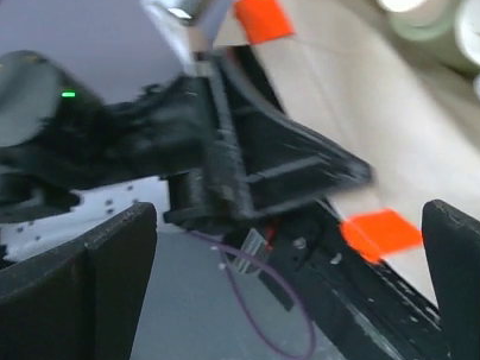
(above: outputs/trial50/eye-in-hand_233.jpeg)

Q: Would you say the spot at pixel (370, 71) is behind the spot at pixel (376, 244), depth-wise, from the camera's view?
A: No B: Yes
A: B
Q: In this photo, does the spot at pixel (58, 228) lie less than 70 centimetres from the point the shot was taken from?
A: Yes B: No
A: A
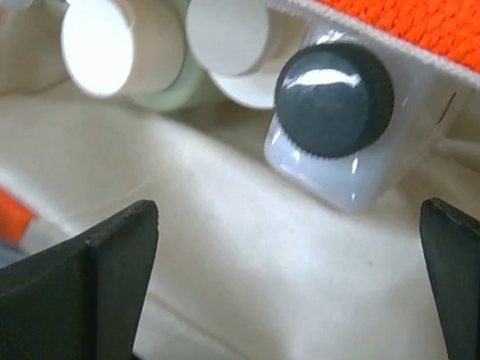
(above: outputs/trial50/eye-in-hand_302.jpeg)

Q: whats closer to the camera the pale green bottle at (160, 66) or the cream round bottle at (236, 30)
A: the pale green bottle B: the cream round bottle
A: B
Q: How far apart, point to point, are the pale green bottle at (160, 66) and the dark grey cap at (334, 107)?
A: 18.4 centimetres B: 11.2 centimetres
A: B
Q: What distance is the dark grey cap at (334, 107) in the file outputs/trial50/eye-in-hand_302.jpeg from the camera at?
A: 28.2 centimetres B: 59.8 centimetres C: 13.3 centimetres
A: C
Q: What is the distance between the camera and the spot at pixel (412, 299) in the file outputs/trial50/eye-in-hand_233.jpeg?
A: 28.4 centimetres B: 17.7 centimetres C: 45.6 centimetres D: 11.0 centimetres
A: C
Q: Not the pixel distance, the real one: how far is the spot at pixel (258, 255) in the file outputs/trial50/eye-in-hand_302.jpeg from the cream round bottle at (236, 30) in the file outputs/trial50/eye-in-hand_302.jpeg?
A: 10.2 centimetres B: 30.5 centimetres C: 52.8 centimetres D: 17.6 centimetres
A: A
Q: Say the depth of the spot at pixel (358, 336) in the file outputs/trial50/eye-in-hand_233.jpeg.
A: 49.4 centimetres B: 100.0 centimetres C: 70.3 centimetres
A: A
